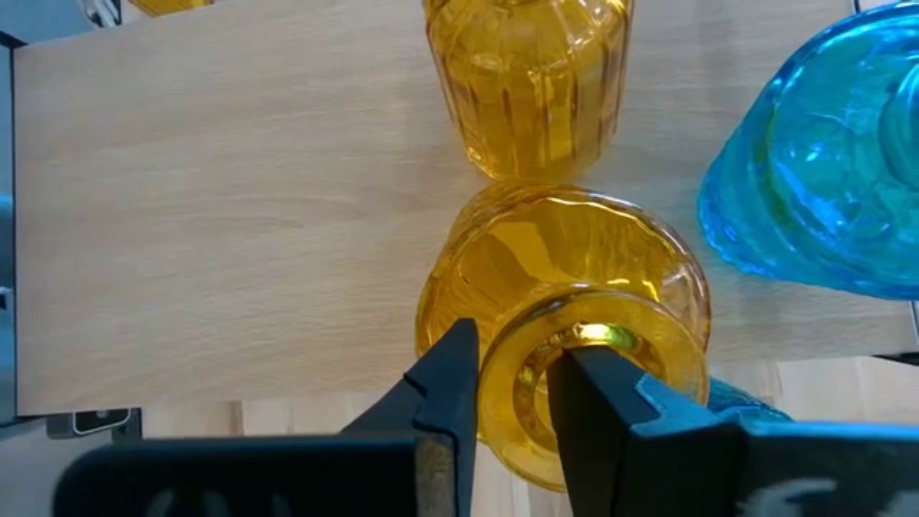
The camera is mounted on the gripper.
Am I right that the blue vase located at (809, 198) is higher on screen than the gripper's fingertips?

yes

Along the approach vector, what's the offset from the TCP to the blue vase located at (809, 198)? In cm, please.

approx. 0.9 cm

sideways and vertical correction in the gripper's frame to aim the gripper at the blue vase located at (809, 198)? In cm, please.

right 6.8 cm and up 3.1 cm

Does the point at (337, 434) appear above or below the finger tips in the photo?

below

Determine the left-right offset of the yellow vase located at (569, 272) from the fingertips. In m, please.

right 0.012 m

